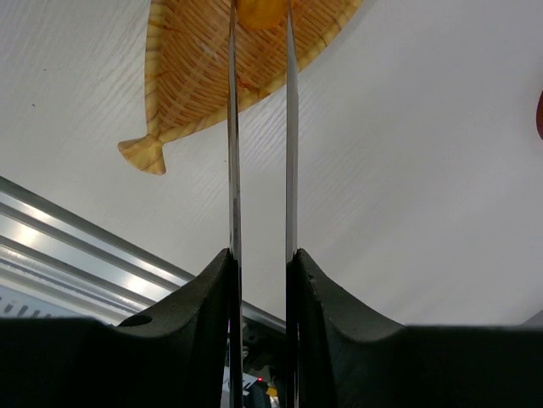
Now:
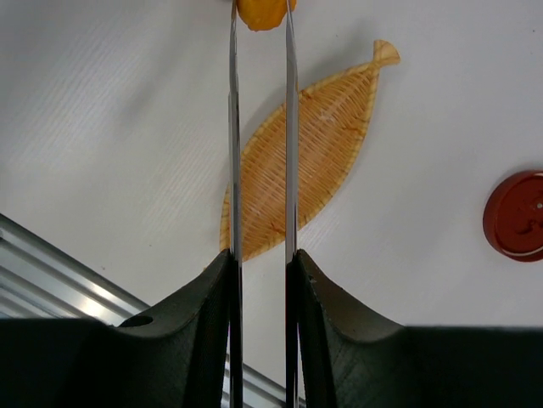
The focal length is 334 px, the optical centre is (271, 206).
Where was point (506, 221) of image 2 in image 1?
out of view
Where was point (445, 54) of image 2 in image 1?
out of view
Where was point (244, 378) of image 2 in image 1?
hidden
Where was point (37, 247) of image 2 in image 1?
out of view
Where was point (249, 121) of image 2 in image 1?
out of view
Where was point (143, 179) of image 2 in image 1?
out of view
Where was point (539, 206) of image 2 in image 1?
out of view
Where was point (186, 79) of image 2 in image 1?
out of view
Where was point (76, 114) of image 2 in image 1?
out of view
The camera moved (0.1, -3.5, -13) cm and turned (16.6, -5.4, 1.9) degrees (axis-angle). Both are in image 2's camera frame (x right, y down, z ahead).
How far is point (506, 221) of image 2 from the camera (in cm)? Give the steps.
Match in image 1: out of view, so can't triangulate
Estimated depth: about 41.6 cm
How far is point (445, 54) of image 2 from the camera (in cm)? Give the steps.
Match in image 1: out of view, so can't triangulate
Estimated depth: about 36.9 cm
